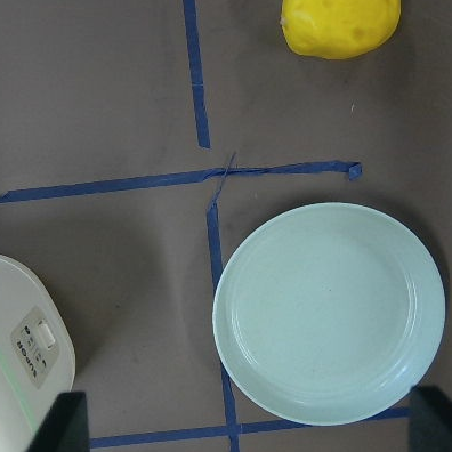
Q1. How far laterally do the gripper fingers have to travel to be aligned with the button at (47, 333)?
[a] right: 13.4 cm
[b] left: 13.4 cm
A1. b

Q2. Where's the potato at (339, 11) relative to you, gripper frame, all three ways?
[a] left: 8.5 cm, then down: 18.1 cm, then forward: 24.2 cm
[b] left: 8.5 cm, then up: 18.1 cm, then forward: 24.2 cm
[c] right: 8.5 cm, then up: 18.1 cm, then forward: 24.2 cm
[d] right: 8.5 cm, then down: 18.1 cm, then forward: 24.2 cm
A2. c

Q3. Along the approach direction, how far must the gripper still advance to reach the button at (47, 333)?
[a] 23.9 cm
[b] 41.8 cm
A3. a

